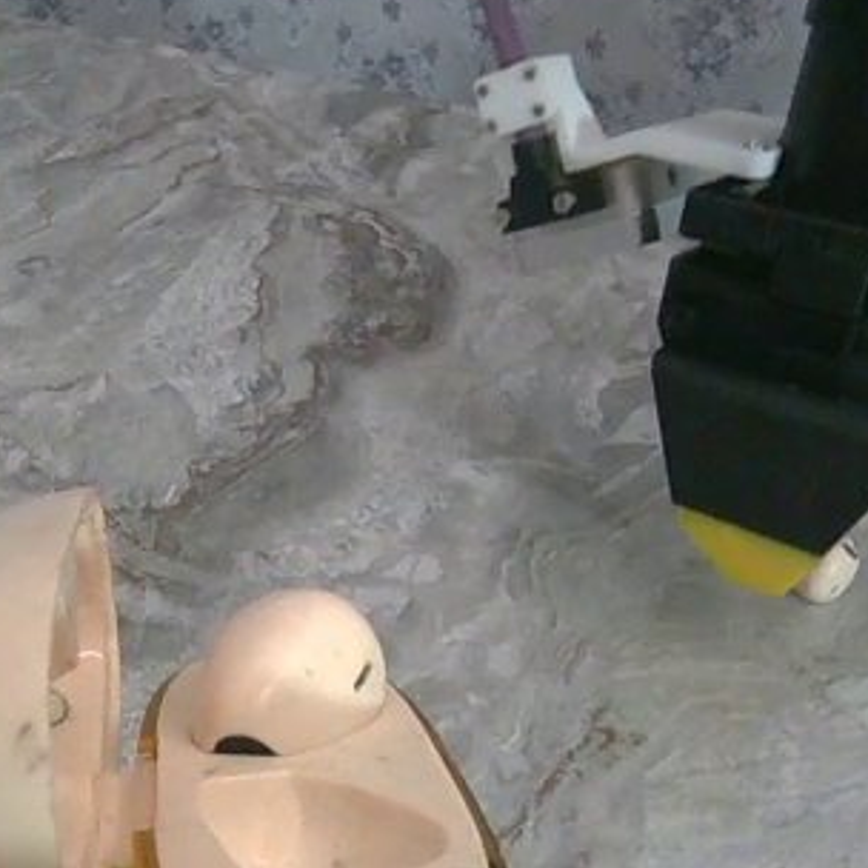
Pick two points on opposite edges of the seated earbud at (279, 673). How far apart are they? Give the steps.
Real size ≈ 1.2 cm
Endpoints: (201, 673), (384, 673)
Size in the image = 384 - 201 = 183 px
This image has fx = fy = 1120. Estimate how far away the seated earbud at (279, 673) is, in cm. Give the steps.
Depth = focal length · real size / size in the image = 1120 · 1.2 / 183 = 7.3 cm
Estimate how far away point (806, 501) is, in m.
0.227
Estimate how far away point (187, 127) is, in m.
0.522
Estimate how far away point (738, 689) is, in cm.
28.6
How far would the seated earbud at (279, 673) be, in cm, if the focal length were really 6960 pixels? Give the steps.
Depth = focal length · real size / size in the image = 6960 · 1.2 / 183 = 45.6 cm
